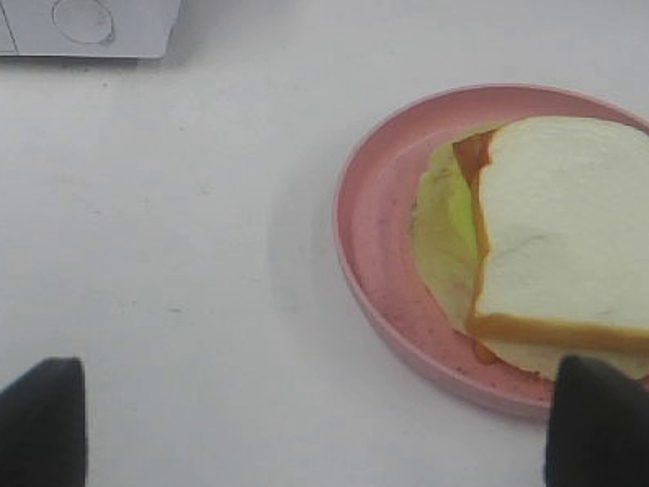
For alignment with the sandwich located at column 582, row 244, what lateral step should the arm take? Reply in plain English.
Probably 12.8 centimetres to the right.
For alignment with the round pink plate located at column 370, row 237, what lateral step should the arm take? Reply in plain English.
Probably 3.3 centimetres to the right.
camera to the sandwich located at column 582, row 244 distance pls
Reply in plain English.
Maybe 38.5 centimetres.
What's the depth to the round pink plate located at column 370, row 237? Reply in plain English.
The round pink plate located at column 370, row 237 sits about 44.1 centimetres away.
